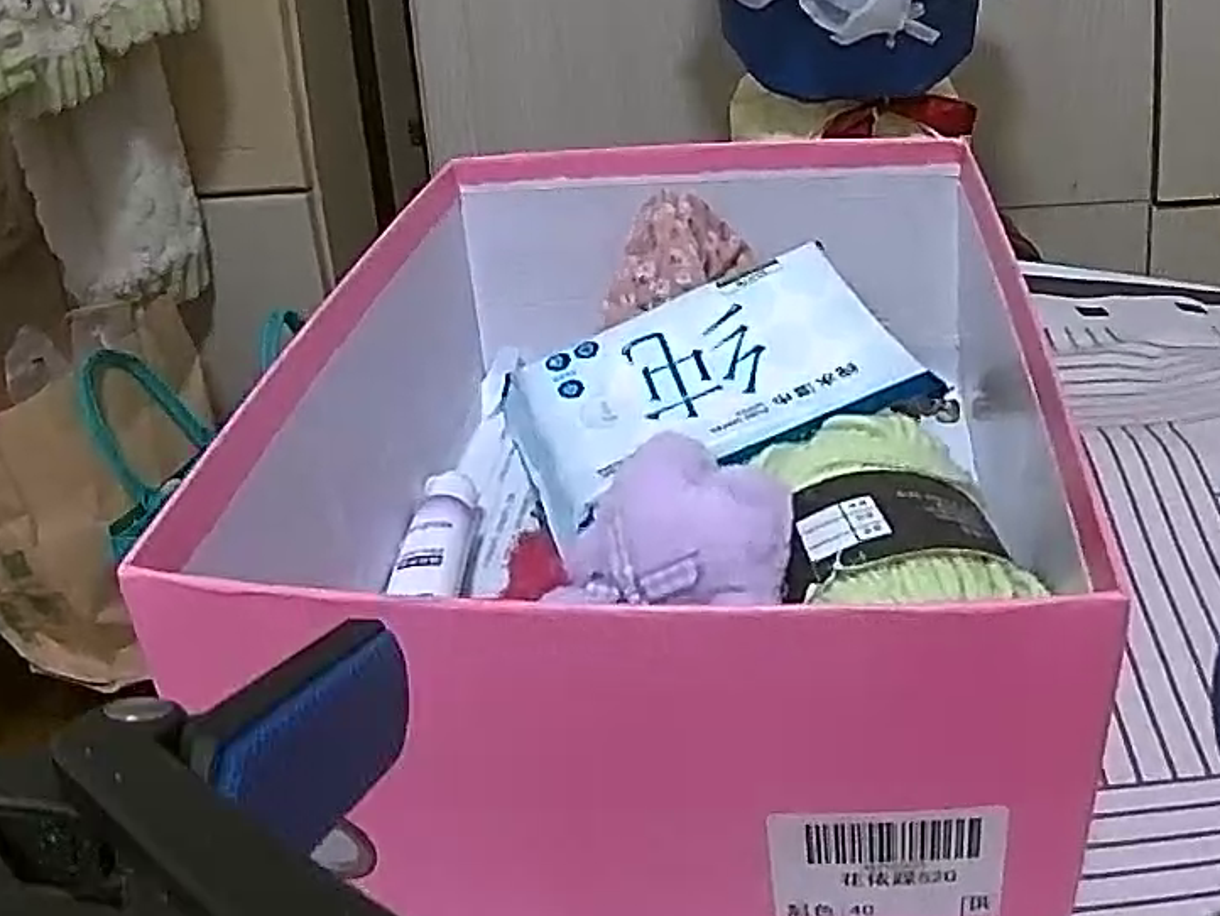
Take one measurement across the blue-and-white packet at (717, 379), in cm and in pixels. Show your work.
Actual size ≈ 11.5 cm
Edges: (523, 455), (874, 319)
Size in the image = √((874 − 523)² + (455 − 319)²) = 376 px
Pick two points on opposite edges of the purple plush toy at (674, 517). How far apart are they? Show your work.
Actual size ≈ 4.9 cm
Edges: (592, 516), (789, 520)
Size in the image = √((789 − 592)² + (520 − 516)²) = 197 px
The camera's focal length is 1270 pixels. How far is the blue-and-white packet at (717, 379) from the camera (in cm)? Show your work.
Depth = focal length × actual size ÷ size in the image = 1270 × 11.5 ÷ 376 = 38.8 cm
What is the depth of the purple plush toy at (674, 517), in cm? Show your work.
Depth = focal length × actual size ÷ size in the image = 1270 × 4.9 ÷ 197 = 31.6 cm
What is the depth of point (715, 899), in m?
0.257
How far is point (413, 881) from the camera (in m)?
0.259
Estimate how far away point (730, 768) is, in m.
0.238
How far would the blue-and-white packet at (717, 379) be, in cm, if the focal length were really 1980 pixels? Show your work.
Depth = focal length × actual size ÷ size in the image = 1980 × 11.5 ÷ 376 = 60.6 cm
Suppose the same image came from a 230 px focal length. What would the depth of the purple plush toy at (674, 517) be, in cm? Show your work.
Depth = focal length × actual size ÷ size in the image = 230 × 4.9 ÷ 197 = 5.7 cm
